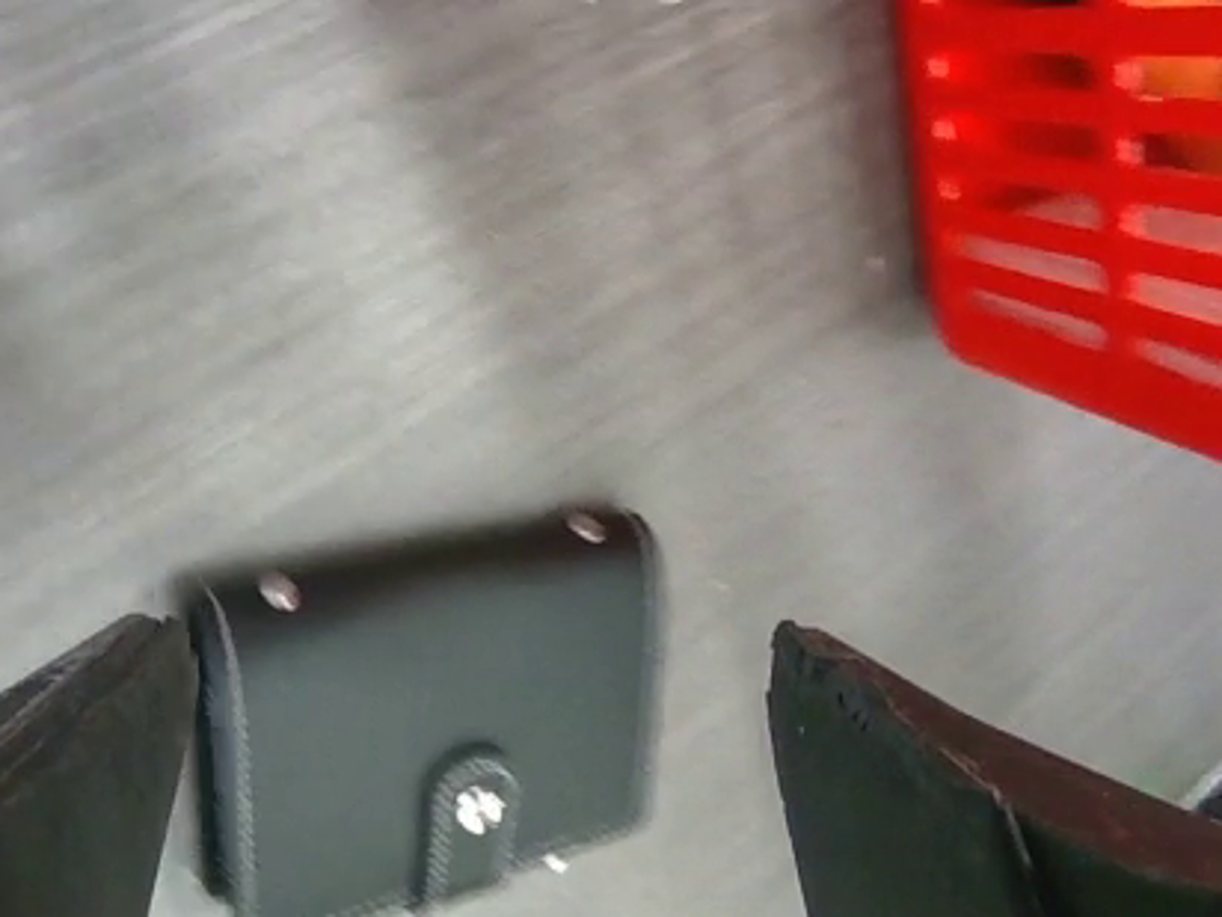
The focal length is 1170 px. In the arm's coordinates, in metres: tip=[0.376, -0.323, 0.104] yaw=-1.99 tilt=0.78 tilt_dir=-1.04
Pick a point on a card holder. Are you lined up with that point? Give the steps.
Card holder: pixel (428, 713)
Where the gripper would land if lowered straight down: (243, 479)
Offset right in the image ≈ 0.033 m
Offset up in the image ≈ -0.053 m
Image right, in the arm's axes = (cos(yaw), sin(yaw)) = (cos(-1.99), sin(-1.99)) = (-0.407, -0.913)
Image up, in the arm's axes = (-sin(yaw), cos(yaw)) = (0.913, -0.407)
Move = offset right × image right + offset up × image up = 0.033 × (-0.407, -0.913) + (-0.053) × (0.913, -0.407) = (-0.062, -0.009) m
Target = tip + move = (0.376, -0.323) + (-0.062, -0.009) = (0.314, -0.332) m
Length of the move = √((-0.062)² + (-0.009)²) = 0.063 m
Lined up (within 0.02 m)? 0.063 ≥ 0.02, so no
